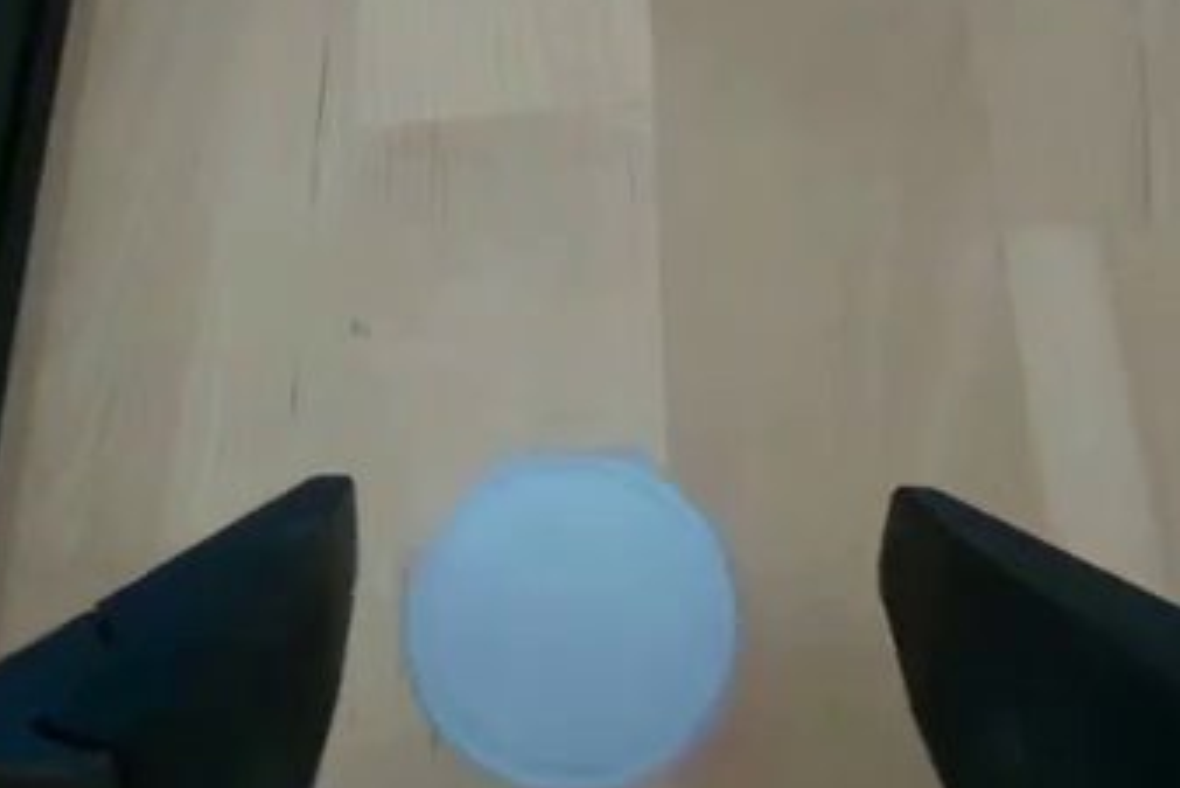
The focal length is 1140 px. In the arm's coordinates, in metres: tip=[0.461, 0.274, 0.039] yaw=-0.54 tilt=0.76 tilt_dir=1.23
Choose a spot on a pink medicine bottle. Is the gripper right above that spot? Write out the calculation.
Pink medicine bottle: pixel (568, 625)
Going straight down, the gripper lands at: (625, 538)
Gap right in the image ≈ -0.001 m
Gap up in the image ≈ -0.011 m
Image right, in the arm's axes = (cos(yaw), sin(yaw)) = (cos(-0.54), sin(-0.54)) = (0.858, -0.514)
Image up, in the arm's axes = (-sin(yaw), cos(yaw)) = (0.514, 0.858)
Move = gap right × image right + gap up × image up = -0.001 × (0.858, -0.514) + (-0.011) × (0.514, 0.858) = (-0.007, -0.009) m
Goal = tip + move = (0.461, 0.274) + (-0.007, -0.009) = (0.454, 0.265) m
Length of the move = √((-0.007)² + (-0.009)²) = 0.011 m
Lined up (within 0.02 m)? 0.011 < 0.02, so yes
